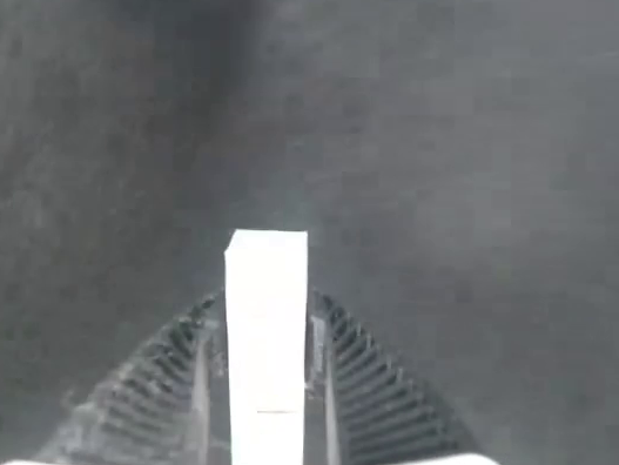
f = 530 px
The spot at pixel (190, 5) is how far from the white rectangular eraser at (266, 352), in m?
approximately 0.106 m
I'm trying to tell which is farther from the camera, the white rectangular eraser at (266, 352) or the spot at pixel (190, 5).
the spot at pixel (190, 5)
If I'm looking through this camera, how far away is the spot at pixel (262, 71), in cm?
approximately 16.3 cm
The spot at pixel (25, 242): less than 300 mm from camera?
yep
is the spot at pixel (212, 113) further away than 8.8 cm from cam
yep
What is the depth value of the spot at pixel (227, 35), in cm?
approximately 16.2 cm
